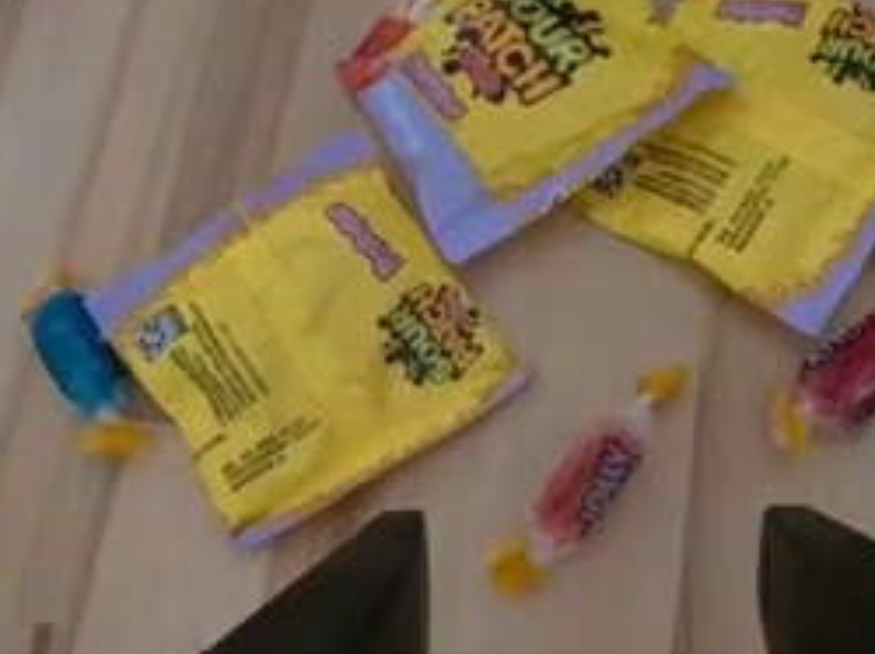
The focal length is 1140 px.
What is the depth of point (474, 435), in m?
0.263
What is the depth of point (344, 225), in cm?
26.9
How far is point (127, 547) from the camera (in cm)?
26.7
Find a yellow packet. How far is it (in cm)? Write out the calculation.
Location: (316, 354)
Opposite edges: (181, 424), (435, 257)
Apparent size = √((435 - 181)² + (424 - 257)²) = 304 px
Actual size ≈ 7.1 cm
Depth = focal length · actual size / apparent size = 1140 · 7.1 / 304 = 26.6 cm
